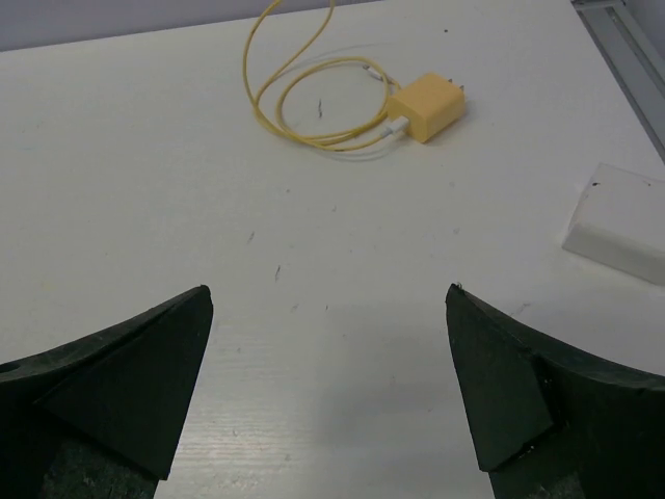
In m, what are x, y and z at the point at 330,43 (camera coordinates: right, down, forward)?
(-0.010, -0.204, 0.406)

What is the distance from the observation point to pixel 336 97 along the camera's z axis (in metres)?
0.360

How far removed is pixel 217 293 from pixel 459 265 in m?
0.158

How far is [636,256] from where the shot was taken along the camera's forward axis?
0.226 meters

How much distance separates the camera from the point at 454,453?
0.665ft

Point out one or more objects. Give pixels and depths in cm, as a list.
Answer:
- plug (426, 107): 29.9 cm

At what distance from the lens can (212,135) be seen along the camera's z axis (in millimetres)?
354

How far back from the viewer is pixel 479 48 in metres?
0.372

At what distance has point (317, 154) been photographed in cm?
32.5

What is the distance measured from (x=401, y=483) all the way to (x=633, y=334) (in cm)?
14.9

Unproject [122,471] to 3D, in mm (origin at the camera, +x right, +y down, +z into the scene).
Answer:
(-49, 51, 91)

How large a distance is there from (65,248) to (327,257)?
203 millimetres

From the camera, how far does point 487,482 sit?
10.7 cm

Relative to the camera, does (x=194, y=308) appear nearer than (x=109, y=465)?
No

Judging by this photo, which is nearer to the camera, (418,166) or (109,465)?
(109,465)

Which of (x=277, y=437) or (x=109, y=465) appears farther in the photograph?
(x=277, y=437)

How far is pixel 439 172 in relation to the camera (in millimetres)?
300

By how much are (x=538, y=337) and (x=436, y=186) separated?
20.7cm
